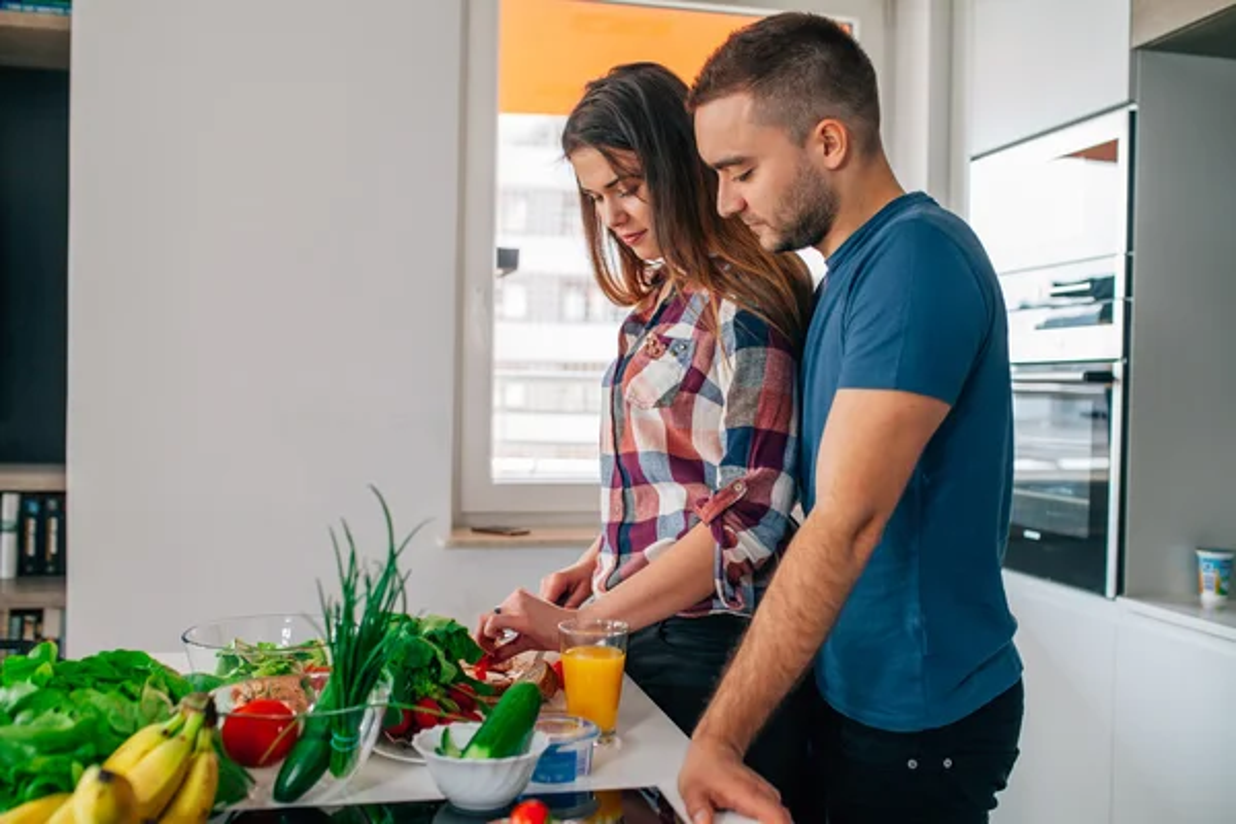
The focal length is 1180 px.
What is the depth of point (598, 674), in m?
1.264
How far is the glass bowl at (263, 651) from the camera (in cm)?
132.8
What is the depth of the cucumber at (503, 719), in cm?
103.8
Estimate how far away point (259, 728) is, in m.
1.033
